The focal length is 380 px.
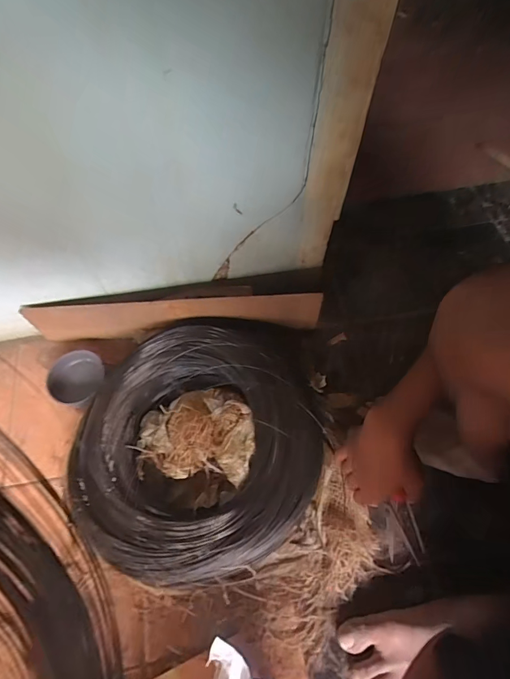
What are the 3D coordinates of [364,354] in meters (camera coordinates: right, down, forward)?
(0.206, 0.027, 0.706)

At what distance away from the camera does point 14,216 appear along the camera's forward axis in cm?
47.8

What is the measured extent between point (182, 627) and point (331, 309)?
1.842 ft

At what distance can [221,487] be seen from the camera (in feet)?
1.853

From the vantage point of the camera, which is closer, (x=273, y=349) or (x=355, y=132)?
(x=355, y=132)

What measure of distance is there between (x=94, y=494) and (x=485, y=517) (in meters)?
0.562

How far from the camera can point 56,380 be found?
0.642m

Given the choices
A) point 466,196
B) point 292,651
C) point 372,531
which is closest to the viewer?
point 292,651

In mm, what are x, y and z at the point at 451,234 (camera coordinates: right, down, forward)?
(449, -241, 856)

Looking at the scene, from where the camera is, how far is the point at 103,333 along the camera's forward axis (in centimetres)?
68.0

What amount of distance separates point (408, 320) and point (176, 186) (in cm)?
50.0

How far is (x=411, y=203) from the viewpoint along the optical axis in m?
0.893

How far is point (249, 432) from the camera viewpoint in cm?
56.0

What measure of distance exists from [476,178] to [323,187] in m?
0.786

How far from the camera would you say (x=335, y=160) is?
49.9cm

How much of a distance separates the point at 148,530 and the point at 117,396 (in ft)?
0.659

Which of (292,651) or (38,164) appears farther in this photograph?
(292,651)

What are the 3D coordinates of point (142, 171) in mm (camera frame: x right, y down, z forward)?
(-143, -214, 476)

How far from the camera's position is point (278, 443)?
0.536 m

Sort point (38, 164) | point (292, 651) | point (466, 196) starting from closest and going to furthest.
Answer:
point (38, 164) < point (292, 651) < point (466, 196)

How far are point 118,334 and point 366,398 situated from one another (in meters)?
0.457

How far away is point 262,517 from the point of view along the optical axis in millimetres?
499

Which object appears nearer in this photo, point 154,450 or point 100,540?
point 100,540
